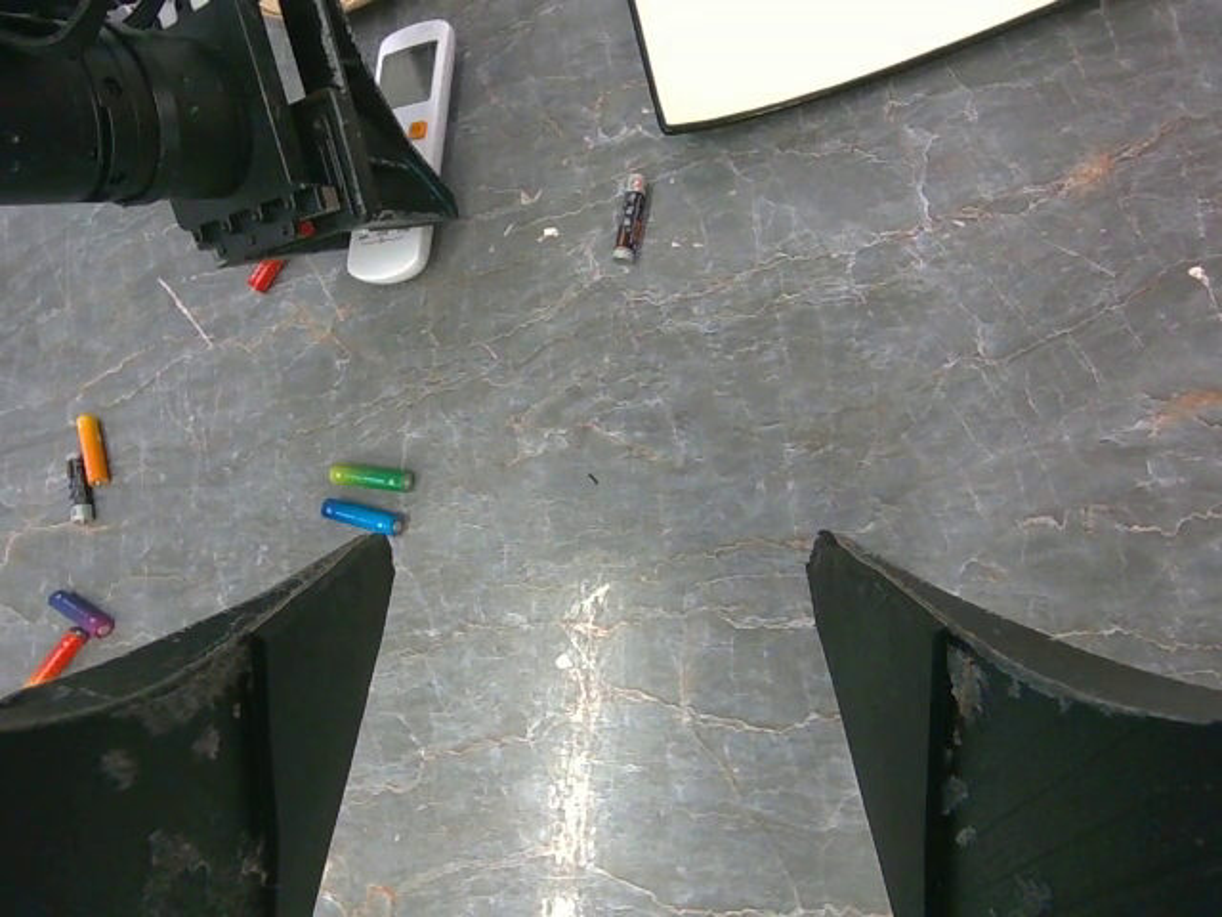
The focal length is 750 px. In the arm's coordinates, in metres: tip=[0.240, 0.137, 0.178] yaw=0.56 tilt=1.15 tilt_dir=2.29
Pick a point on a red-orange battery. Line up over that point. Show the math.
Red-orange battery: at (69, 644)
Spot straight below the gripper: (736, 596)
Error right in the picture ≈ -0.360 m
Error up in the picture ≈ -0.017 m
Picture right, in the arm's axes = (cos(yaw), sin(yaw)) = (cos(0.56), sin(0.56)) = (0.847, 0.531)
Picture up, in the arm's axes = (-sin(yaw), cos(yaw)) = (-0.531, 0.847)
Move = error right × picture right + error up × picture up = -0.360 × (0.847, 0.531) + (-0.017) × (-0.531, 0.847) = (-0.296, -0.206) m
New position = tip + move = (0.240, 0.137) + (-0.296, -0.206) = (-0.056, -0.069) m
Length of the move = √((-0.296)² + (-0.206)²) = 0.361 m
Lined up before moving (within 0.02 m)? 0.361 ≥ 0.02, so no
